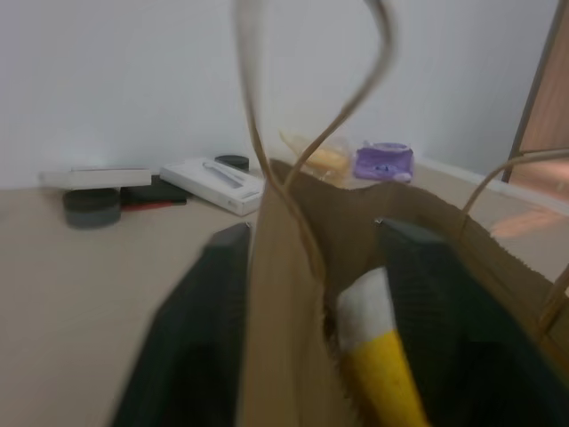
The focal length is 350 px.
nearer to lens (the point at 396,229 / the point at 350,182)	point at 396,229
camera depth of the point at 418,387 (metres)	0.081
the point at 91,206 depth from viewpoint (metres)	0.430
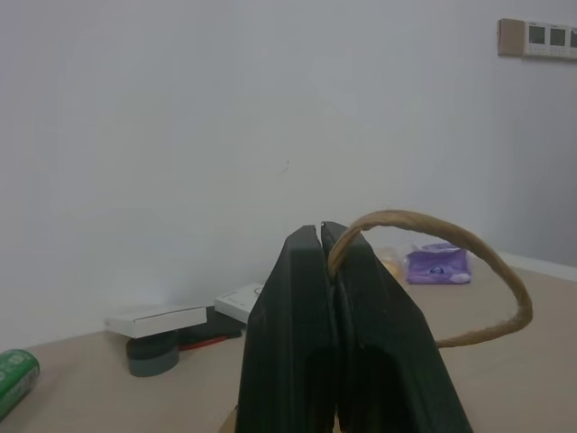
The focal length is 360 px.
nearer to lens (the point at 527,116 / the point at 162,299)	point at 162,299
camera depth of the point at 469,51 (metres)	0.825
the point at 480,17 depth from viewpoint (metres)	0.828
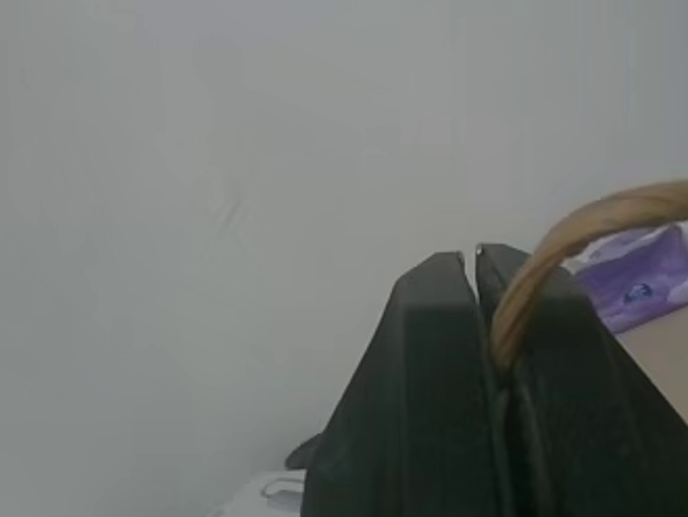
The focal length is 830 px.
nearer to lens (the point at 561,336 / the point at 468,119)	point at 561,336
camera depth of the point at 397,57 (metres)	0.778
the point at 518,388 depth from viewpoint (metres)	0.065
